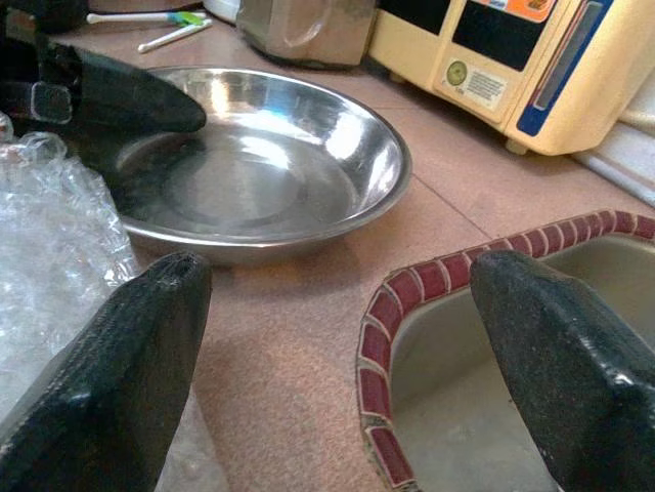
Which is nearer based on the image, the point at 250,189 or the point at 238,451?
the point at 238,451

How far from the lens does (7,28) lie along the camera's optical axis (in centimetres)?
14.8

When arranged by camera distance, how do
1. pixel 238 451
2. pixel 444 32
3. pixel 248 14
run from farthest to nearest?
pixel 248 14 → pixel 444 32 → pixel 238 451

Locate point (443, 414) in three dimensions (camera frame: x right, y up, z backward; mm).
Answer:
(89, -131, -307)

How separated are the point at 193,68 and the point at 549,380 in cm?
24.9

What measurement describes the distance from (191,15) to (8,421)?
0.461 metres

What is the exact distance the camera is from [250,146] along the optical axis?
24.6cm

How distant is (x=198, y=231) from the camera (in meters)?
0.180

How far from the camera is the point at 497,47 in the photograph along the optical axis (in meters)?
0.305

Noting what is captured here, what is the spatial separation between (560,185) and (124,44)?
0.373 m

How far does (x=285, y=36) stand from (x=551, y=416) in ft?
1.221

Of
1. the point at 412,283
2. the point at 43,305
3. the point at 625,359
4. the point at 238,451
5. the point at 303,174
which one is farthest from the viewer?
the point at 303,174

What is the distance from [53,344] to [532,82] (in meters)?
0.321

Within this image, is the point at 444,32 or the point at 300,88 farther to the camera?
the point at 444,32

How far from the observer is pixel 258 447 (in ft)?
0.379

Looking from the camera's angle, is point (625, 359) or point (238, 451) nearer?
point (625, 359)

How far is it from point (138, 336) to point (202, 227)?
4.88 inches

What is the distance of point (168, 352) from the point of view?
7.1 cm

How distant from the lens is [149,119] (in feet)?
0.660

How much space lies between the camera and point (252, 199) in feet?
0.686

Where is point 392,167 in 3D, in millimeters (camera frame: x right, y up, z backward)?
(34, 37, -208)

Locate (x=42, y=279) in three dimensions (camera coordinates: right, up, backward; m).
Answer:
(-0.062, -0.008, -0.089)

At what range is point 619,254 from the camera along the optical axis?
0.984 feet
